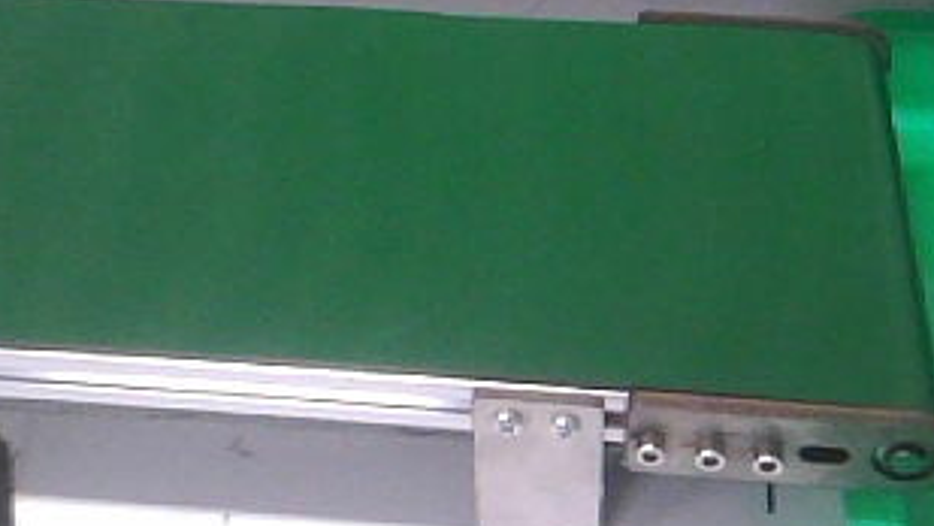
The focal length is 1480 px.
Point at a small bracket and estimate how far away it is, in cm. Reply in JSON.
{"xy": [542, 439], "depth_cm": 38.4}
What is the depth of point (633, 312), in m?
0.394
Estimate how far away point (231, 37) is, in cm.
48.5
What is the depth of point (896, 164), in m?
0.436
